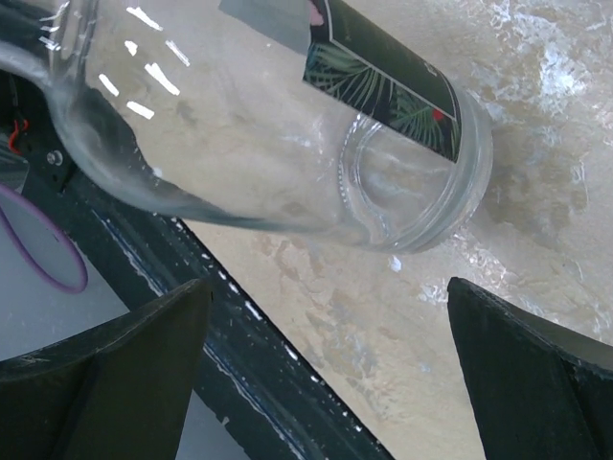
Question: Quick one: depth of the spot at (296, 28) in millimetres?
Answer: about 114 mm

Question: What is the distance between the camera and the spot at (566, 287) in millimetres?
Answer: about 214 mm

Question: I'm trying to tell which is farther from the camera, the spot at (486, 93) or the spot at (50, 173).
Answer: the spot at (50, 173)

Question: Give me the direct distance from the spot at (486, 93) to the spot at (50, 173). Give it in millimetres.
Answer: about 377 mm

Question: ok so the spot at (122, 371) and the spot at (379, 100), which one is further away from the camera in this shot
Answer: the spot at (379, 100)

Question: Estimate the camera's range to the spot at (95, 435). Give it in millimetres.
Answer: about 83 mm

